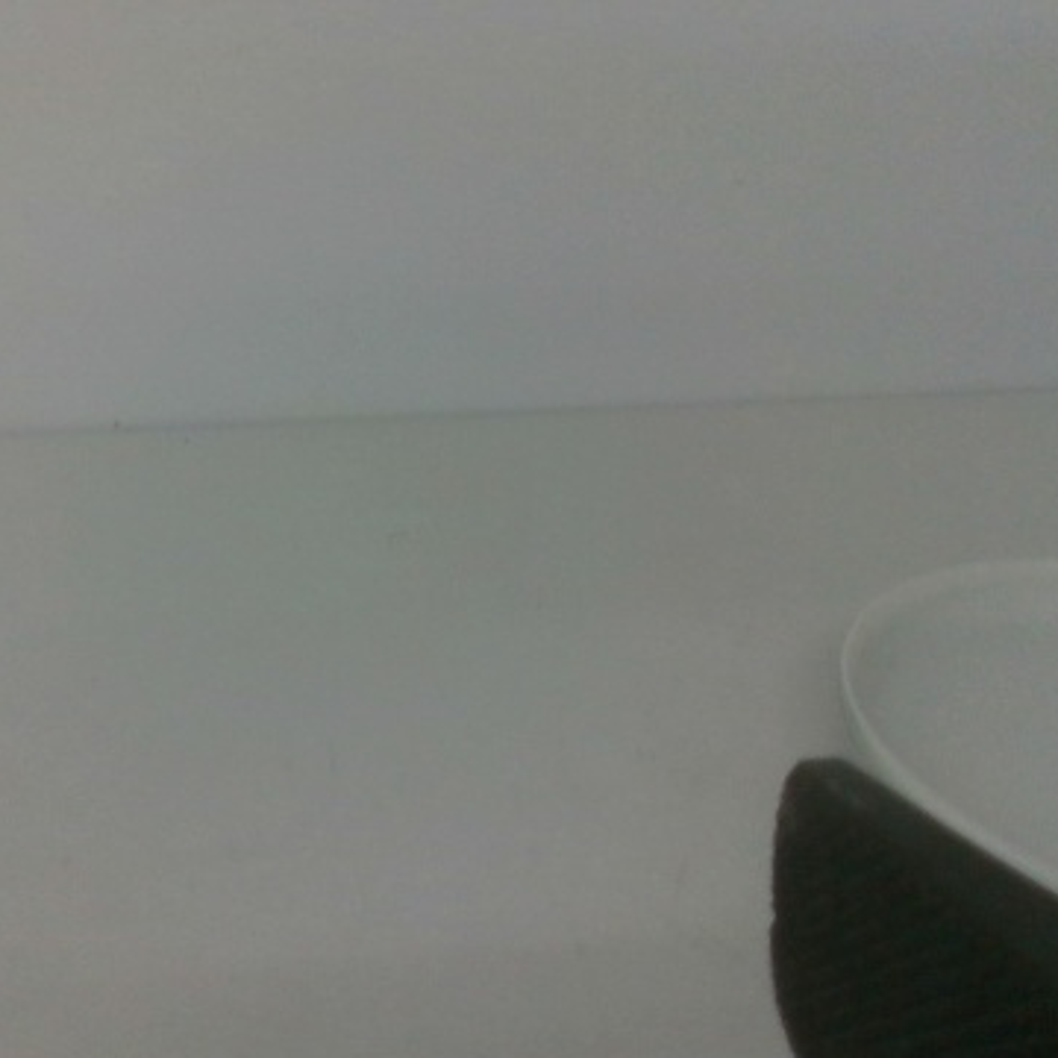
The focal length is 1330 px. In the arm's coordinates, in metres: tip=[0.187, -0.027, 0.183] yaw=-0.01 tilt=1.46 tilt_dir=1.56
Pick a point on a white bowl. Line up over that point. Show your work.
White bowl: at (1053, 680)
Spot straight below the gripper: below the picture
Gap right in the picture ≈ 0.236 m
Gap up in the picture ≈ 0.266 m
Picture right, in the arm's axes = (cos(yaw), sin(yaw)) = (cos(-0.01), sin(-0.01)) = (1.000, -0.010)
Picture up, in the arm's axes = (-sin(yaw), cos(yaw)) = (0.010, 1.000)
Move = gap right * picture right + gap up * picture up = 0.236 * (1.000, -0.010) + 0.266 * (0.010, 1.000) = (0.239, 0.264) m
New position = tip + move = (0.187, -0.027) + (0.239, 0.264) = (0.426, 0.237) m
Distance to move = sqrt(0.239^2 + 0.264^2) = 0.356 m
Lined up to begin with (within 0.02 m)? 0.356 >= 0.02, so no
